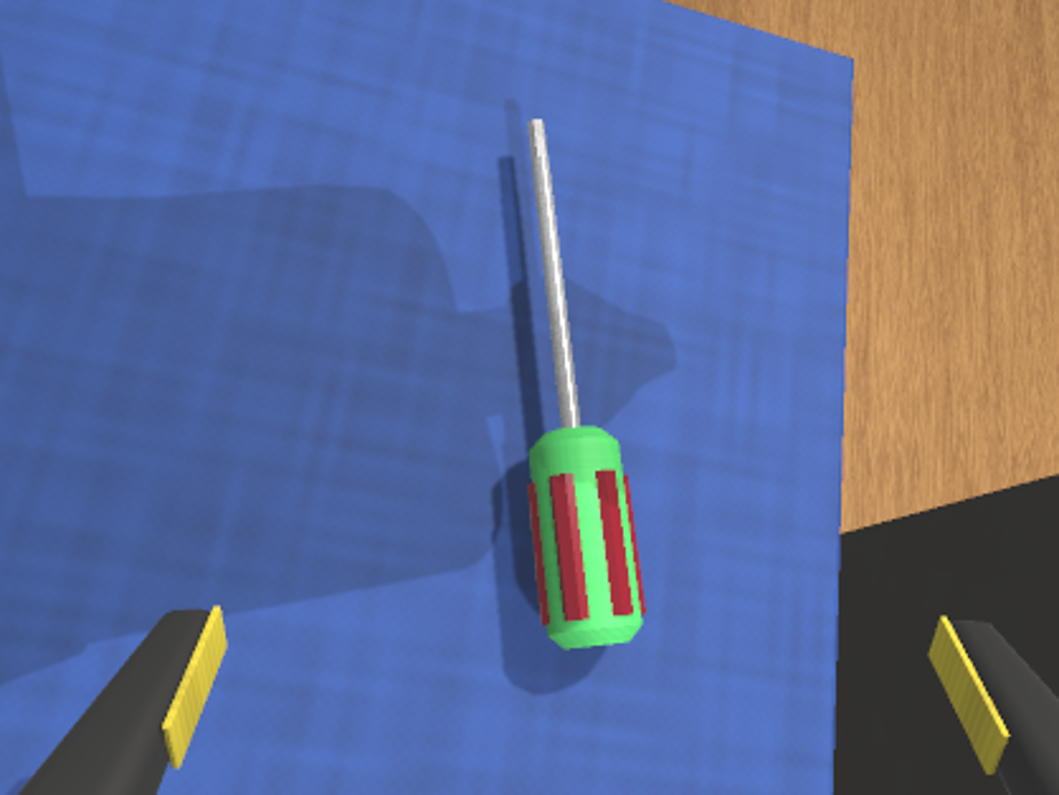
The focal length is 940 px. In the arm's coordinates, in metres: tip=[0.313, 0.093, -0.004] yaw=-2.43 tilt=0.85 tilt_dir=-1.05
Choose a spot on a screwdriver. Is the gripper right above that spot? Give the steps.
Screwdriver: pixel (578, 484)
Going straight down, the gripper lands at: (509, 644)
Error right in the image: about 0.009 m
Error up in the image: about 0.030 m
Image right, in the arm's axes = (cos(yaw), sin(yaw)) = (cos(-2.43), sin(-2.43)) = (-0.757, -0.653)
Image up, in the arm's axes = (-sin(yaw), cos(yaw)) = (0.653, -0.757)
Move = error right * image right + error up * image up = 0.009 * (-0.757, -0.653) + 0.030 * (0.653, -0.757) = (0.013, -0.029) m
Goal = tip + move = (0.313, 0.093) + (0.013, -0.029) = (0.326, 0.064) m
Distance to move = sqrt(0.013^2 + (-0.029)^2) = 0.032 m
Lined up (within 0.02 m)? 0.032 >= 0.02, so no
